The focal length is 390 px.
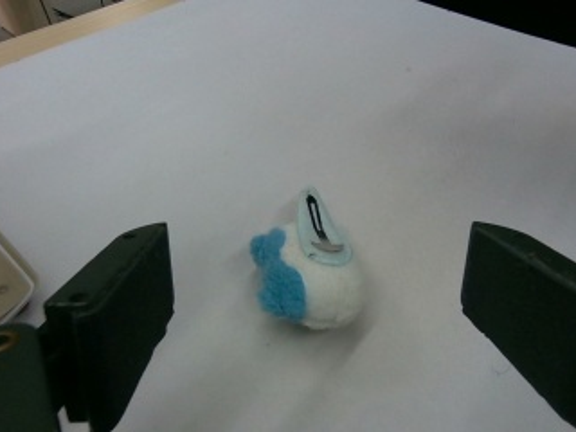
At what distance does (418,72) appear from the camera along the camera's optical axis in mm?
381

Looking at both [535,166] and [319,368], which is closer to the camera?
[319,368]

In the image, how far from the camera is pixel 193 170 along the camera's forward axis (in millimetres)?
285

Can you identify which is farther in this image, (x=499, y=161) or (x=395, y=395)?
(x=499, y=161)

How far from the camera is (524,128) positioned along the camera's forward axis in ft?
1.071

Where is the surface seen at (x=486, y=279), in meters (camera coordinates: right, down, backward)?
(0.045, 0.015, -0.088)

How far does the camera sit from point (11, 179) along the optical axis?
10.76 inches

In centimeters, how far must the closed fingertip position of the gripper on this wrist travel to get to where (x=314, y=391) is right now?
10.8

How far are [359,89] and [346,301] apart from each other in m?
0.235

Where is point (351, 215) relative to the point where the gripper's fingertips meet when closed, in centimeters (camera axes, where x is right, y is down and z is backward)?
(3.3, -0.8, -14.7)

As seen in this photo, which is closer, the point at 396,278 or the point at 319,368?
the point at 319,368

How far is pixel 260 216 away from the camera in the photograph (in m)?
0.258

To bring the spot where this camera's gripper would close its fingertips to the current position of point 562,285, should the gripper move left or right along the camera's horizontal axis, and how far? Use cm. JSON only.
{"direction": "right", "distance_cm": 4.0}

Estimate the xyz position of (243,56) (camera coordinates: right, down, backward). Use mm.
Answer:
(-44, -159, -391)

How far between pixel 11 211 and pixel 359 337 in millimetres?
234

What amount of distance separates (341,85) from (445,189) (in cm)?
14.6

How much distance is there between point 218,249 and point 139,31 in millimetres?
307

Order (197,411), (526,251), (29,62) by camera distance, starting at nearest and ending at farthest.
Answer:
(526,251), (197,411), (29,62)

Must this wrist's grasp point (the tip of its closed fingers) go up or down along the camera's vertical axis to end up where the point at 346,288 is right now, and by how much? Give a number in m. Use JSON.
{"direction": "down", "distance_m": 0.028}

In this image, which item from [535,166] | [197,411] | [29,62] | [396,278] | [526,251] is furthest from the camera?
[29,62]

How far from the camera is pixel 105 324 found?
0.203 ft

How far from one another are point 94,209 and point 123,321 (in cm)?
21.6

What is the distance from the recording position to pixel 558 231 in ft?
0.840

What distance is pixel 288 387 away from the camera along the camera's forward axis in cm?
19.0

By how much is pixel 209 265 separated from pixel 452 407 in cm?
14.8

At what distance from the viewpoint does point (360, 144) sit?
0.308m

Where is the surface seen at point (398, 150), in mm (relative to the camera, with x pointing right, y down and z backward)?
(86, -51, -305)
